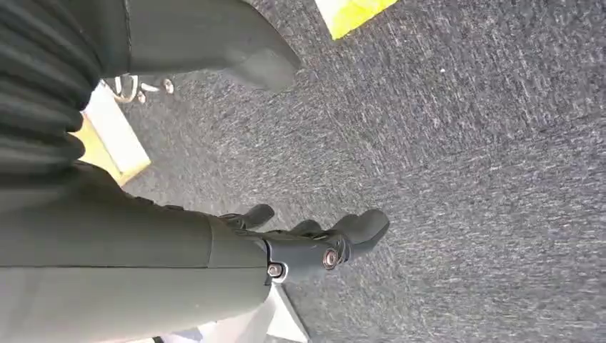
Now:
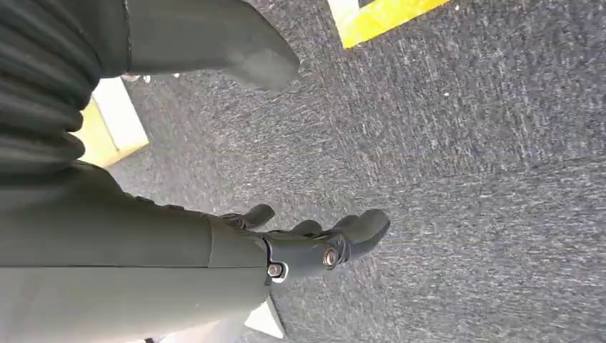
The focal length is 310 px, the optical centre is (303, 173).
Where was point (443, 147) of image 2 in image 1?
[446, 124]
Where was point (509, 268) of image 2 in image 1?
[529, 238]
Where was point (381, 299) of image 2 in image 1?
[402, 289]
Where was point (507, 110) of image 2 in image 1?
[506, 77]
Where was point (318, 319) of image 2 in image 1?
[341, 318]
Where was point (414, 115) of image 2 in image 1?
[413, 96]
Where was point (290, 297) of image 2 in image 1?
[310, 299]
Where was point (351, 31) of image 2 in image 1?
[338, 21]
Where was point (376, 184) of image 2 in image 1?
[383, 172]
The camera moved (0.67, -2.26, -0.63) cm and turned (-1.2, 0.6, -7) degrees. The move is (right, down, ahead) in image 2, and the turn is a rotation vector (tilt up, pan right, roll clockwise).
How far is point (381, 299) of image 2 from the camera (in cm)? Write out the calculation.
Same point in image 1: (402, 289)
Lens distortion: small
Without the rotation = (402, 289) rotated by (1.2, -0.6, 7) degrees = (383, 292)
Disparity in y = 292 − 299 = -7 px, too small to triangulate
Estimated depth ≈ 89.3 cm
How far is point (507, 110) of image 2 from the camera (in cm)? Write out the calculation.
Same point in image 1: (506, 77)
Lens distortion: small
Without the rotation = (506, 77) rotated by (1.2, -0.6, 7) degrees = (513, 96)
Disparity in y = 96 − 110 = -14 px
Pixels from centre = 96 − 173 = -77 px
Depth = (focal length × move down − pixels from centre × move ahead) / disparity = (310 × (-2.26) − (-77) × (-0.63)) / (-14) = (-700.6 − 48.51) / (-14) = -749.11 / (-14) = 53.5 cm
